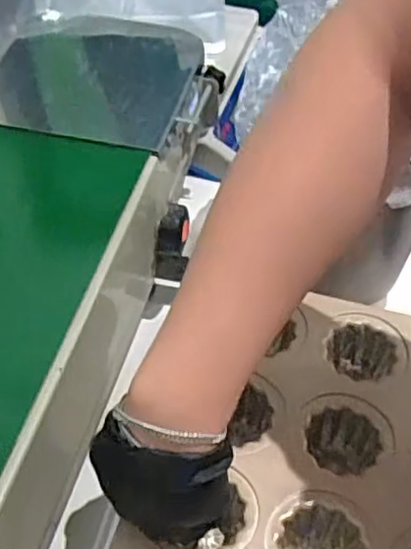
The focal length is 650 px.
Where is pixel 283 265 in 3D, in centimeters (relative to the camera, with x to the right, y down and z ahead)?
(3.7, -0.3, 30.8)

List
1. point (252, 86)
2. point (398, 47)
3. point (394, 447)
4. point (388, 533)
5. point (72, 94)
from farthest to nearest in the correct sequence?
point (72, 94), point (252, 86), point (394, 447), point (388, 533), point (398, 47)

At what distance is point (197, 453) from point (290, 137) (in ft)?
0.51

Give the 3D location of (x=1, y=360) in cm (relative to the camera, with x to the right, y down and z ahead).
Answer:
(-18.8, 8.1, 60.4)

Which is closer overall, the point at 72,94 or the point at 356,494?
the point at 356,494

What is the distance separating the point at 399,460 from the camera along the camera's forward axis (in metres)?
0.43

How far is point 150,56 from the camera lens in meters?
0.58

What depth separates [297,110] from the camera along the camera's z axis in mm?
308

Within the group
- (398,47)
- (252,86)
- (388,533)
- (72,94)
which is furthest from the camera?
(72,94)

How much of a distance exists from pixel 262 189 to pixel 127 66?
30.8 centimetres

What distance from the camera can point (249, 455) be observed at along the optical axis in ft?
1.42

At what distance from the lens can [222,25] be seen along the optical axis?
71.7cm

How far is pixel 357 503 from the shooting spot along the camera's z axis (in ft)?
1.34

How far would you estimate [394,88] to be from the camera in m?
0.30

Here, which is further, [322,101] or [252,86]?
[252,86]

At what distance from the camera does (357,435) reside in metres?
0.48

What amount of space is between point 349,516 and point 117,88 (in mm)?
391

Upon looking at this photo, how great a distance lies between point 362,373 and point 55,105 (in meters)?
0.34

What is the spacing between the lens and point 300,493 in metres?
0.41

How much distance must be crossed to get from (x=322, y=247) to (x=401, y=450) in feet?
0.65

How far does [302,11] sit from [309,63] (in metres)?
0.23

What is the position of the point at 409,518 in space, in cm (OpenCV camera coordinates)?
(13.2, 15.8, 39.9)
